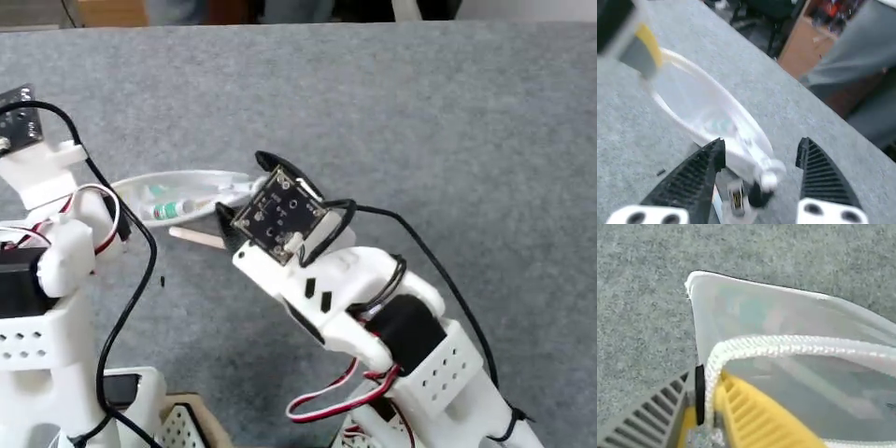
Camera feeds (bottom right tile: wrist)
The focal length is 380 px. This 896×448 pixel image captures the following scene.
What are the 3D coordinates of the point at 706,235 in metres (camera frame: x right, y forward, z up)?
(-0.033, 0.319, 0.085)

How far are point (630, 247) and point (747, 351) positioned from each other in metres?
0.209

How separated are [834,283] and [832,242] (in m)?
0.038

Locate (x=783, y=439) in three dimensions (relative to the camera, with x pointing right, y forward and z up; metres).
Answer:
(0.010, 0.101, -0.027)

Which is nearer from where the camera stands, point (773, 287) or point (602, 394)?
point (602, 394)

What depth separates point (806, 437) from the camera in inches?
3.99

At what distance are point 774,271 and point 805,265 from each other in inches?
1.16

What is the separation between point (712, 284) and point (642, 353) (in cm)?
8.0

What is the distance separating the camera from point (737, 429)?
0.353ft

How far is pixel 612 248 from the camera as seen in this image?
29.9 cm

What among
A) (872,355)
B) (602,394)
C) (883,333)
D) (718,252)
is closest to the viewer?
(872,355)

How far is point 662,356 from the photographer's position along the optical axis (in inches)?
11.90

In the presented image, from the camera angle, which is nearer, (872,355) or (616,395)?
(872,355)

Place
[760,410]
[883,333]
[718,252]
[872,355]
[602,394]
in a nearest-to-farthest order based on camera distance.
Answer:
[760,410] → [872,355] → [602,394] → [718,252] → [883,333]

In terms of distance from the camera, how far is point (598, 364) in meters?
0.290

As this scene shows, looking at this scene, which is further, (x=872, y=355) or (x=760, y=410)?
(x=872, y=355)

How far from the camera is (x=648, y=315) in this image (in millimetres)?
302

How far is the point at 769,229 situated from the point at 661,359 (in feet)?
0.479

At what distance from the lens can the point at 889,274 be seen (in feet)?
1.174

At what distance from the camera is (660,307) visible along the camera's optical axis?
0.305 m

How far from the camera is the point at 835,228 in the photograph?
1.145 feet

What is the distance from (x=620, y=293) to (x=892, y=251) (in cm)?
24.8

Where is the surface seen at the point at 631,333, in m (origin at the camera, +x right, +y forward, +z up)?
(-0.091, 0.298, 0.002)
